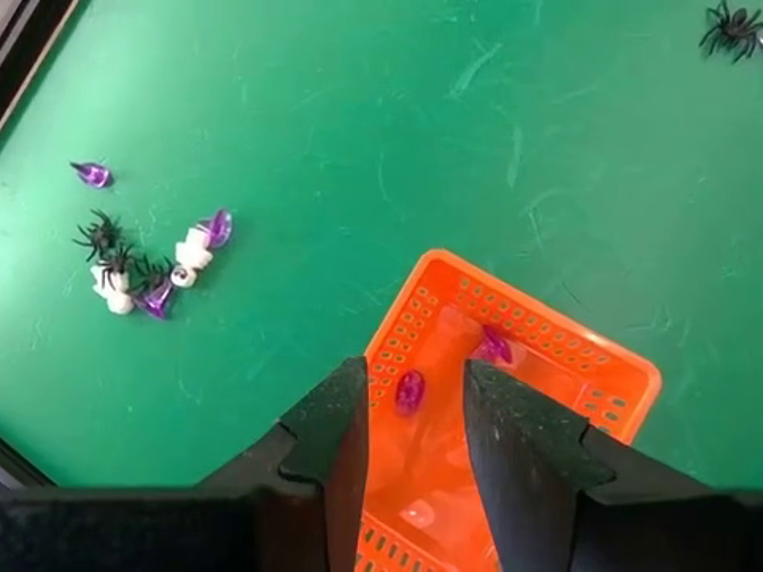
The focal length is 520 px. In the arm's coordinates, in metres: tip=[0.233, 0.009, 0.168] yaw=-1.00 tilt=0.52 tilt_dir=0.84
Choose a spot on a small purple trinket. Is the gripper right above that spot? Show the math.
Small purple trinket: at (409, 391)
Where the gripper would land: (439, 374)
Offset right in the picture ≈ -0.016 m
Offset up in the picture ≈ -0.009 m
Picture right, in the arm's axes = (cos(yaw), sin(yaw)) = (cos(-1.00), sin(-1.00)) = (0.540, -0.841)
Picture up, in the arm's axes = (-sin(yaw), cos(yaw)) = (0.841, 0.540)
Move = offset right × picture right + offset up × picture up = -0.016 × (0.540, -0.841) + (-0.009) × (0.841, 0.540) = (-0.016, 0.009) m
Goal = tip + move = (0.233, 0.009) + (-0.016, 0.009) = (0.217, 0.018) m
Length of the move = √((-0.016)² + 0.009²) = 0.018 m
Lined up (within 0.02 m)? 0.018 < 0.02, so yes
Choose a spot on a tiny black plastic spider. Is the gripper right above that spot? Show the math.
Tiny black plastic spider: at (735, 30)
Where the gripper would land: (439, 374)
Offset right in the picture ≈ 0.162 m
Offset up in the picture ≈ 0.181 m
Picture right, in the arm's axes = (cos(yaw), sin(yaw)) = (cos(-1.00), sin(-1.00)) = (0.540, -0.841)
Picture up, in the arm's axes = (-sin(yaw), cos(yaw)) = (0.841, 0.540)
Move = offset right × picture right + offset up × picture up = 0.162 × (0.540, -0.841) + 0.181 × (0.841, 0.540) = (0.240, -0.039) m
Goal = tip + move = (0.233, 0.009) + (0.240, -0.039) = (0.473, -0.030) m
Length of the move = √(0.240² + (-0.039)²) = 0.243 m
Lined up (within 0.02 m)? 0.243 ≥ 0.02, so no
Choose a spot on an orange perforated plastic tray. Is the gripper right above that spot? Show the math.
Orange perforated plastic tray: at (423, 534)
Where the gripper would land: (439, 374)
Offset right in the picture ≈ -0.010 m
Offset up in the picture ≈ -0.084 m
Picture right, in the arm's axes = (cos(yaw), sin(yaw)) = (cos(-1.00), sin(-1.00)) = (0.540, -0.841)
Picture up, in the arm's axes = (-sin(yaw), cos(yaw)) = (0.841, 0.540)
Move = offset right × picture right + offset up × picture up = -0.010 × (0.540, -0.841) + (-0.084) × (0.841, 0.540) = (-0.076, -0.037) m
Goal = tip + move = (0.233, 0.009) + (-0.076, -0.037) = (0.157, -0.028) m
Length of the move = √((-0.076)² + (-0.037)²) = 0.085 m
Lined up (within 0.02 m)? 0.085 ≥ 0.02, so no
